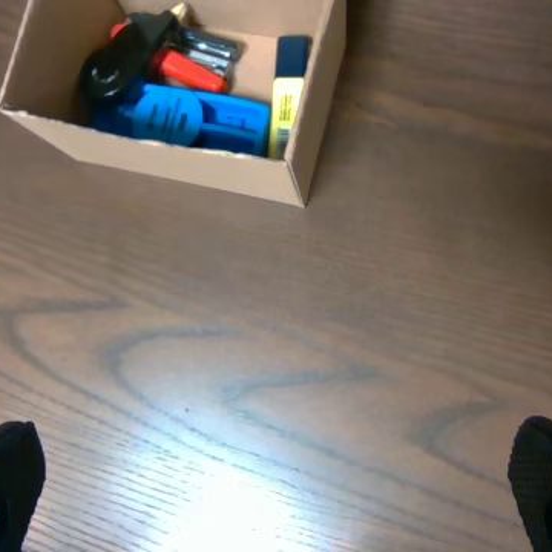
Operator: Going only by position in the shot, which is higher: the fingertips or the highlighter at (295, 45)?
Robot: The highlighter at (295, 45) is higher in the shot.
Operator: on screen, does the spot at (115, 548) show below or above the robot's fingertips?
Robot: The spot at (115, 548) appears below the robot's fingertips in the shot.
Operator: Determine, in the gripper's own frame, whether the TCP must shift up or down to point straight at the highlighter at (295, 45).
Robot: It's up in the gripper's frame.
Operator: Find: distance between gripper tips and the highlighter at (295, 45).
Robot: Estimated at 0.347 m.
